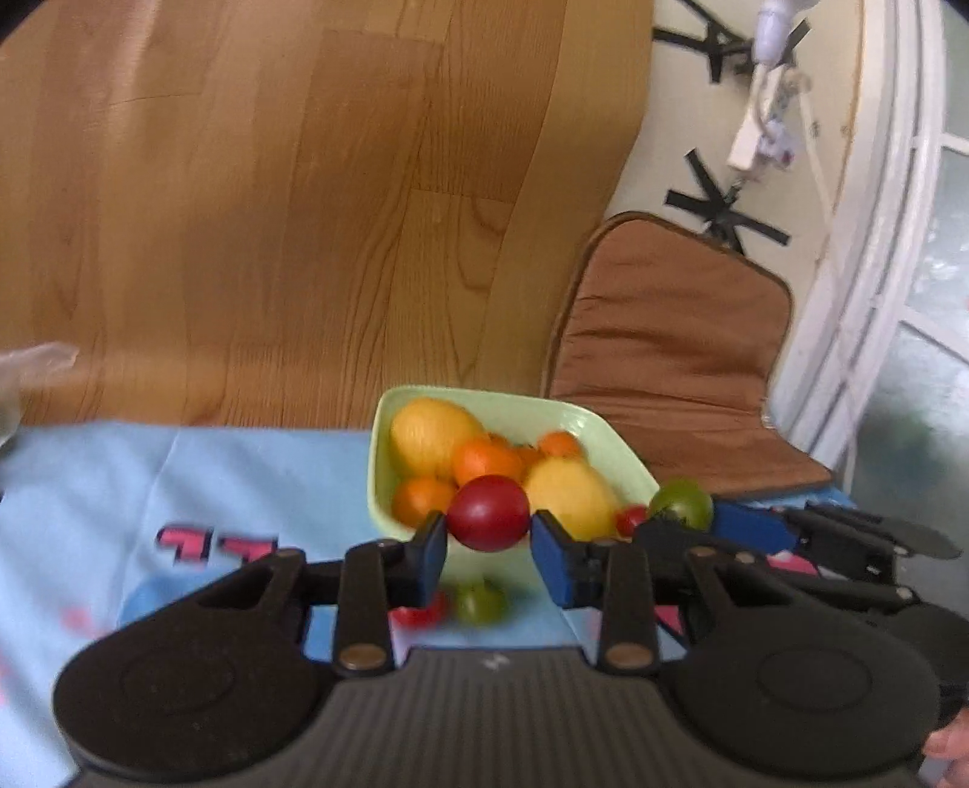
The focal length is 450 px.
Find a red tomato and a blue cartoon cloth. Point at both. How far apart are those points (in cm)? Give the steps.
Red tomato: at (489, 515), depth ~ 14.4 cm
Blue cartoon cloth: at (119, 518), depth ~ 19.8 cm
Difference in the image plane ~ 22.8 cm
Depth difference = 19.8 - 14.4 = 5.4 cm
Straight-line distance = sqrt(difference in the image plane**2 + depth difference**2) = sqrt(22.8**2 + 5.4**2) = 23.4 cm
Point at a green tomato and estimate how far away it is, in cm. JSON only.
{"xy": [681, 496], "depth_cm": 16.9}
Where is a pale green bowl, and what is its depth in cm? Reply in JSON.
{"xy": [522, 419], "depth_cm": 35.6}
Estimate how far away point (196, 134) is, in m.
0.227
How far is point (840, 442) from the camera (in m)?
0.511
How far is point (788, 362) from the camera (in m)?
0.587
